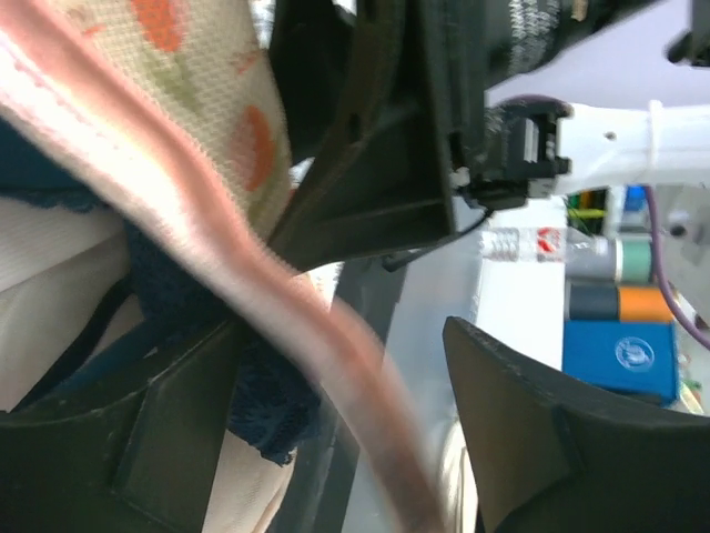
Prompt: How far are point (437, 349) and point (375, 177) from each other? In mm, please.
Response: 489

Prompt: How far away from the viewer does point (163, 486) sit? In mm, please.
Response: 88

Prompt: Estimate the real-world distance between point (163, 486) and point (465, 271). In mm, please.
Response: 711

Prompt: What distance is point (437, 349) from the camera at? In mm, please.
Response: 606

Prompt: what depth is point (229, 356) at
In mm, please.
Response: 135

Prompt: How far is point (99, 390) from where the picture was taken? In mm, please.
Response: 81

